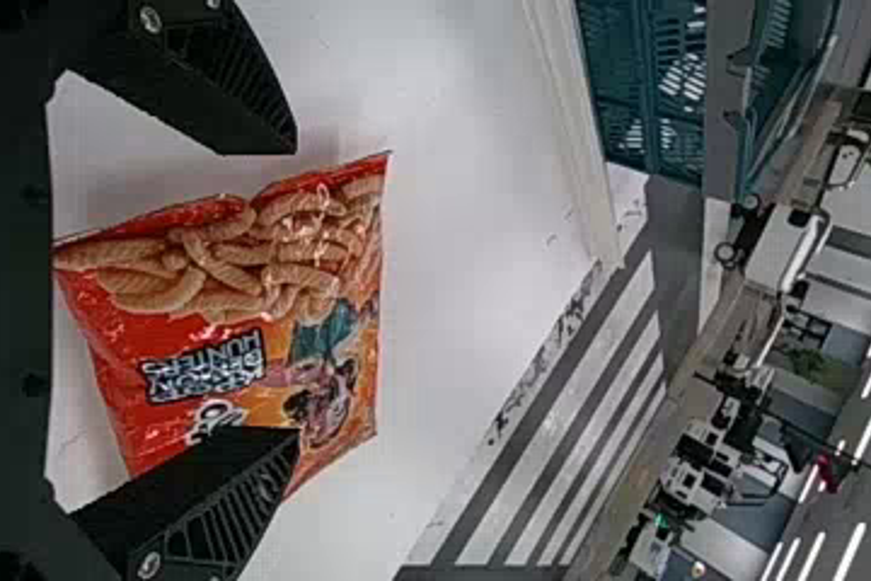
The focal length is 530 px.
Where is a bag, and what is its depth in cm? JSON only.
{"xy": [221, 291], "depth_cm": 23.4}
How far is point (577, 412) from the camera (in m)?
3.616
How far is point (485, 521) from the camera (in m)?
3.047
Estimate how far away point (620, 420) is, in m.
4.794
